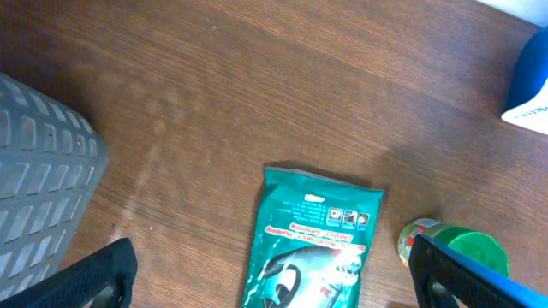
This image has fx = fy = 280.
Prompt: To bring the green packet at (318, 210) into the middle of the view after focusing on the green-lidded jar, should I tell the operator to pan right or left?
[a] left
[b] right
Response: [a]

Prompt: If I tell a helper to swap the green-lidded jar with the green packet at (318, 210), in which direction would they carry the green-lidded jar across the image, left or right?
[a] right
[b] left
Response: [b]

